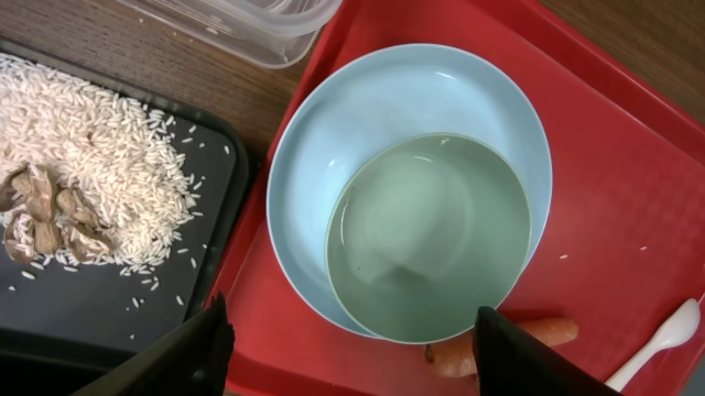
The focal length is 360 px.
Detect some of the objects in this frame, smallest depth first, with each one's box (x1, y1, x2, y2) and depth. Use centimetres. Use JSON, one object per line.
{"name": "dried brown pod", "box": [25, 166, 57, 223], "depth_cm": 17.7}
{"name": "white rice", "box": [0, 53, 193, 264], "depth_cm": 18.6}
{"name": "dried brown pod", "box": [34, 221, 62, 255], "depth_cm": 18.9}
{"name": "dried brown pod", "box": [73, 223, 113, 254], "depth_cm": 19.5}
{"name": "dried brown pod", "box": [63, 227, 90, 263], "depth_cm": 19.5}
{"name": "clear plastic container", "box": [118, 0, 343, 68], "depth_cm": 19.8}
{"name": "black tray", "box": [0, 36, 250, 377], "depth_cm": 21.2}
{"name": "light blue bowl", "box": [267, 44, 552, 337], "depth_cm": 21.9}
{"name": "orange carrot", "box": [425, 318, 578, 377], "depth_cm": 23.2}
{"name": "green bowl", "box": [325, 133, 531, 343], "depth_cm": 24.1}
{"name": "red tray", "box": [213, 0, 705, 396], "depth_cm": 28.6}
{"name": "white plastic spoon", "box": [606, 299, 701, 392], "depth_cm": 30.5}

